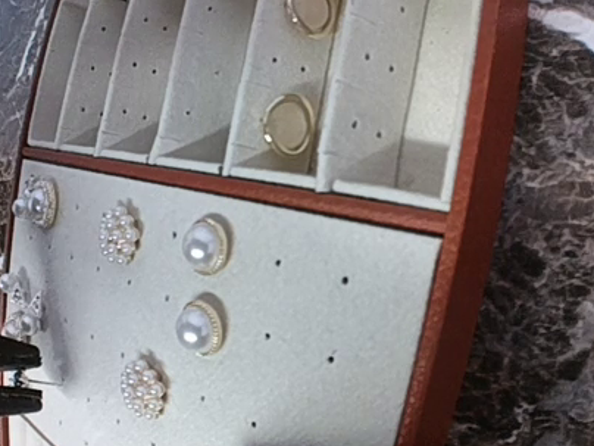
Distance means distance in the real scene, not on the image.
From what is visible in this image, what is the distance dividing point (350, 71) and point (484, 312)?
0.173ft

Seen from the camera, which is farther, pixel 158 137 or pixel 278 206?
pixel 158 137

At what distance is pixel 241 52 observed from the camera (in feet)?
0.406

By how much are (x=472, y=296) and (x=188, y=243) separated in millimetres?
57

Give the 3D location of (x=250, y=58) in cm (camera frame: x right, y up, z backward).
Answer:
(-1.0, 3.5, -10.3)

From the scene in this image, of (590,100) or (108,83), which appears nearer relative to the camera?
(590,100)

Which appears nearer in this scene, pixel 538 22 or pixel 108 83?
pixel 538 22

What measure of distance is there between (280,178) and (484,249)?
4.0 cm

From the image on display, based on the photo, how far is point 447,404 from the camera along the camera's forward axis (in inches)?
3.31

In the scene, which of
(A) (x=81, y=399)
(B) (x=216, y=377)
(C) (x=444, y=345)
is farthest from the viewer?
(A) (x=81, y=399)

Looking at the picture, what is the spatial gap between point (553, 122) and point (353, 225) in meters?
0.044

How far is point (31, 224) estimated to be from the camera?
15.0 cm

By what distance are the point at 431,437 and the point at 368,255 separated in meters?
0.035

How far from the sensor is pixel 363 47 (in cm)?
9.1

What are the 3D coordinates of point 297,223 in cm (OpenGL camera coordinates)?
(0.0, 0.0, -9.1)

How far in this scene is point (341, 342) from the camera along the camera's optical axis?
0.276 ft

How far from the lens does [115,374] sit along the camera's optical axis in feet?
0.393

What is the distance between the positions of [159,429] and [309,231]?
6.2 cm

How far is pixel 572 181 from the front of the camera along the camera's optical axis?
0.277ft

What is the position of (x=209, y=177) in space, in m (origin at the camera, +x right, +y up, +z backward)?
(-0.018, 0.010, -0.105)

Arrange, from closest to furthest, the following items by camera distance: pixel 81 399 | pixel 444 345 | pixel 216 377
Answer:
pixel 444 345
pixel 216 377
pixel 81 399

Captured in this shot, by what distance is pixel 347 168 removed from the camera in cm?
9.1

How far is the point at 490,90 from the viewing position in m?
0.076
